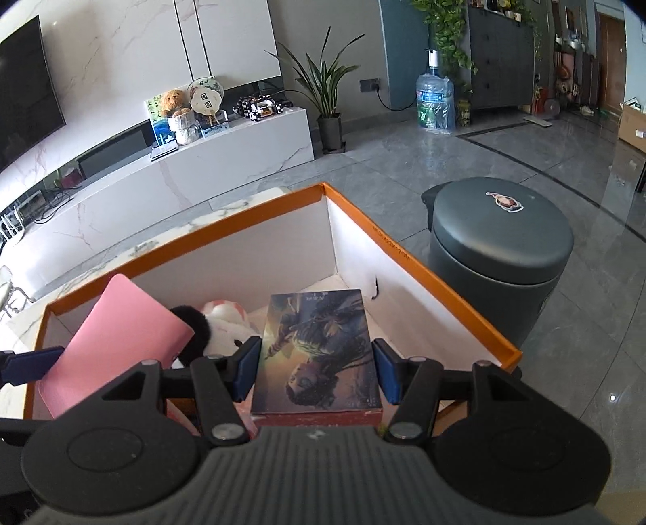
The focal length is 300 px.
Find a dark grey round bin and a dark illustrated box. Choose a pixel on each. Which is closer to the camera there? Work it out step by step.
Dark grey round bin: pixel (505, 242), depth ≈ 34.2 cm
Dark illustrated box: pixel (319, 355), depth ≈ 12.4 cm
Depths: 12.4 < 34.2
Closer: dark illustrated box
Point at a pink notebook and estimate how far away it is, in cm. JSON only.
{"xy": [121, 335], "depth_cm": 13.6}
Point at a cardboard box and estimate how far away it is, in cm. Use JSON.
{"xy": [404, 259], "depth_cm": 17.9}
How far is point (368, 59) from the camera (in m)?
1.609
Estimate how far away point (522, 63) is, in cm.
172.4
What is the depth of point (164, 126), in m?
1.291
